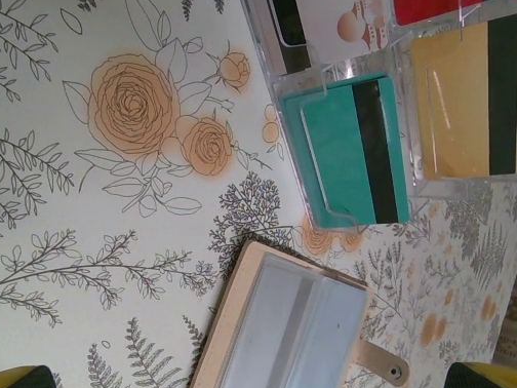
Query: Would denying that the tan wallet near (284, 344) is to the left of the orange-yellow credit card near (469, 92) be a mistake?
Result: Yes
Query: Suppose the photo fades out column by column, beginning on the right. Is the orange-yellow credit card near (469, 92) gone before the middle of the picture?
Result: Yes
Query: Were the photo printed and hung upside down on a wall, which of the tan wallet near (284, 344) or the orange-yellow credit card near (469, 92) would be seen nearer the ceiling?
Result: The tan wallet
